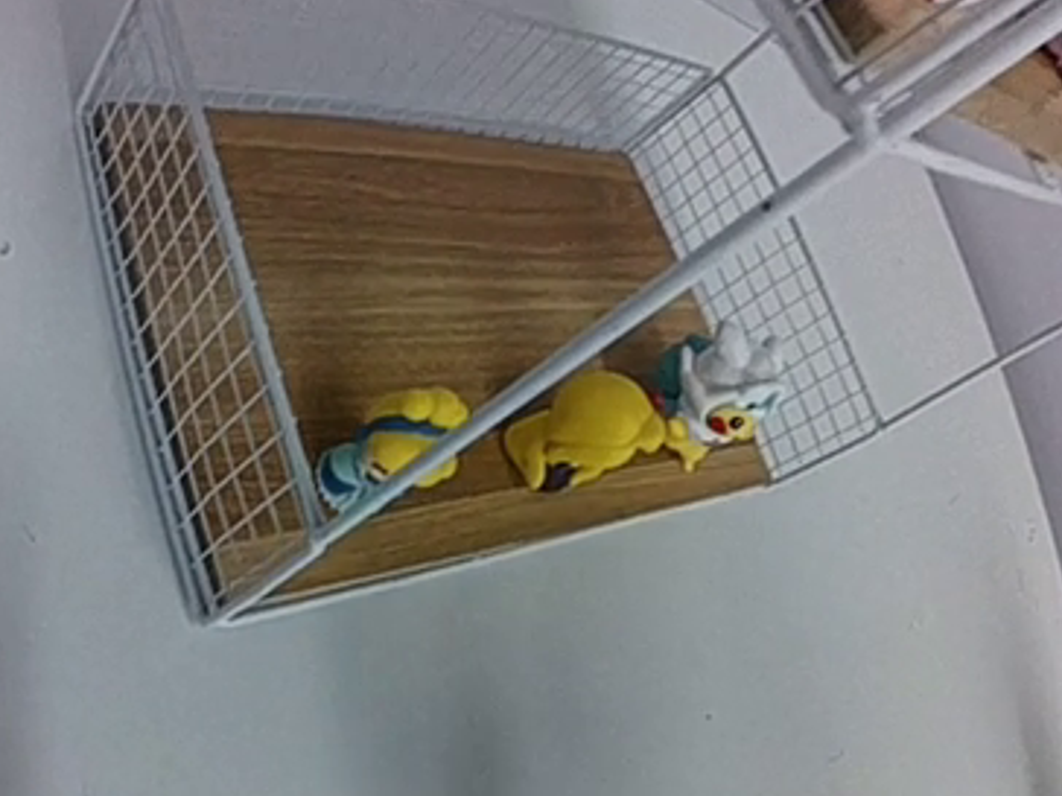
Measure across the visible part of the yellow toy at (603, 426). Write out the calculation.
Physical span ≈ 6.0 cm
Endpoints: (506, 441), (665, 417)
Span in the image = √((665 - 506)² + (441 - 417)²) = 161 px
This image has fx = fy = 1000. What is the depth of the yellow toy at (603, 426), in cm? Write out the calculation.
Depth = focal length · physical span / span in the image = 1000 · 6.0 / 161 = 37.3 cm
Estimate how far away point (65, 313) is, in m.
0.302
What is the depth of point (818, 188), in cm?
12.6
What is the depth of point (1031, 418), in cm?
77.5
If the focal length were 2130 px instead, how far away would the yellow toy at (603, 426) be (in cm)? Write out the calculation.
Depth = focal length · physical span / span in the image = 2130 · 6.0 / 161 = 79.4 cm
